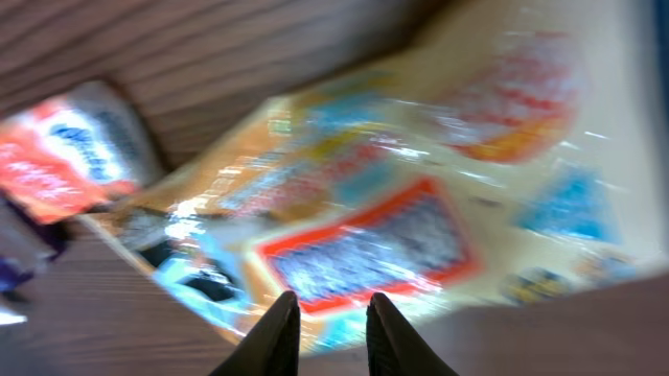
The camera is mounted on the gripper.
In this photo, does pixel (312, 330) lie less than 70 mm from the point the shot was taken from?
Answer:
No
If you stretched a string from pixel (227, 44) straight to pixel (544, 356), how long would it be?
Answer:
238 mm
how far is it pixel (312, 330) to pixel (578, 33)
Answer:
158 mm
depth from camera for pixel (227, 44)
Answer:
133 mm
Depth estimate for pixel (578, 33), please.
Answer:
107 mm
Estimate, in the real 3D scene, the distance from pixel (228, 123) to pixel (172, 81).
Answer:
29 mm
